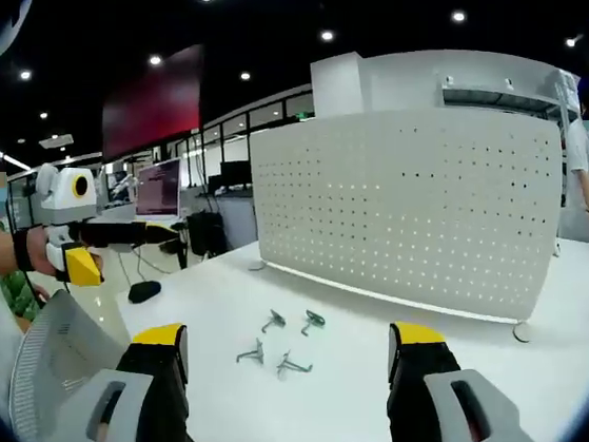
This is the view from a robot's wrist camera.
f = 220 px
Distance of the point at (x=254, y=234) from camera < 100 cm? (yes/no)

No

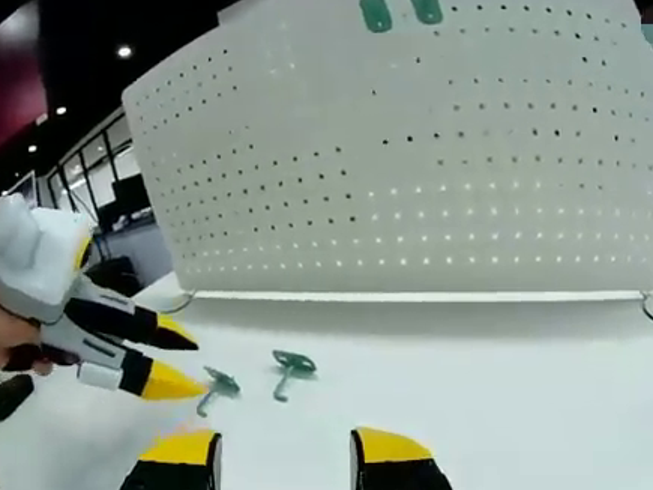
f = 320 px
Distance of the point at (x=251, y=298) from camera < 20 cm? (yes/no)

No

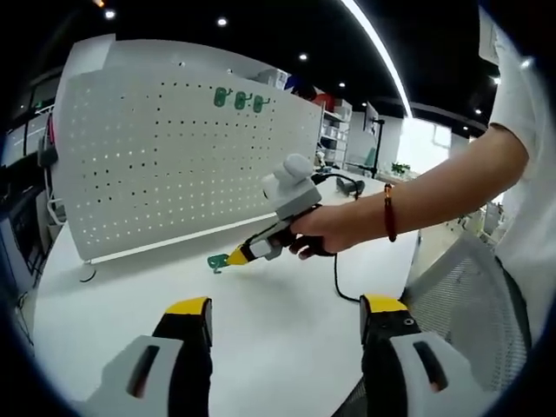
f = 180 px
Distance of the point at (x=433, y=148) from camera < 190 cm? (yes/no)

No

